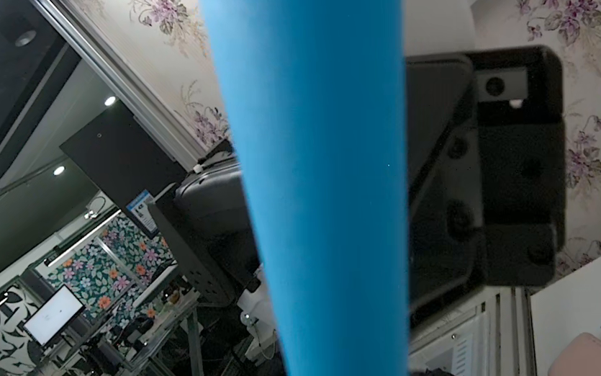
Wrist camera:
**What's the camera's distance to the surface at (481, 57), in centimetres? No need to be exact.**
Approx. 11 centimetres

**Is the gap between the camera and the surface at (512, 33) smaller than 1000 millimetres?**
Yes

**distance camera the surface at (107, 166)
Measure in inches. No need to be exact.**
Approx. 37 inches

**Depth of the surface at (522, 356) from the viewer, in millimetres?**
Approx. 629 millimetres

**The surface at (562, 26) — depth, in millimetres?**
Approx. 581 millimetres

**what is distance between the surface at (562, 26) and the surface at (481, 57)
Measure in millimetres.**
Approx. 580 millimetres

